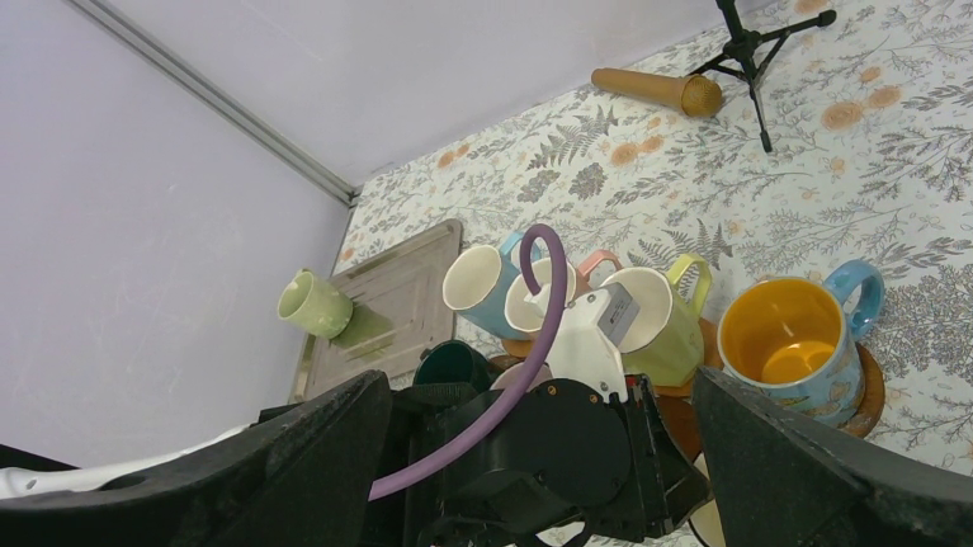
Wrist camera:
| length of the light green mug at (315, 307) | 117 mm |
| the light green mug at (315, 307) width estimate | 80 mm |
| further back: the blue cup at (480, 276) or the light green mug at (315, 307) | The light green mug |
